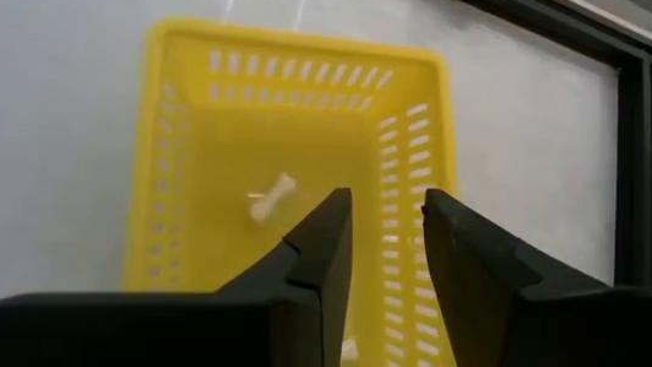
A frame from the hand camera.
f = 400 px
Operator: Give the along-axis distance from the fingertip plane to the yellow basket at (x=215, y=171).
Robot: 0.067 m
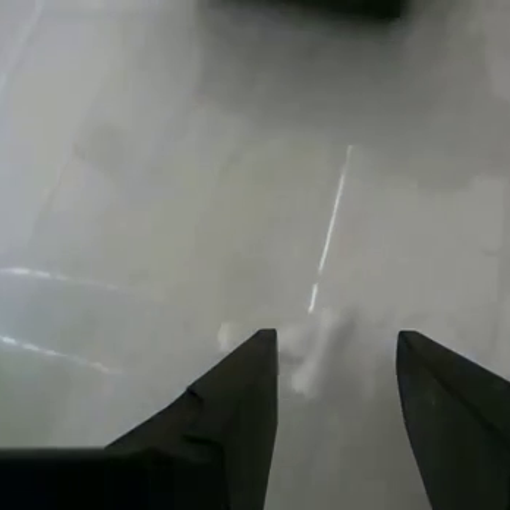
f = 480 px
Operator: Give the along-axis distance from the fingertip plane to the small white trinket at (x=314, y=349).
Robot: 0.014 m
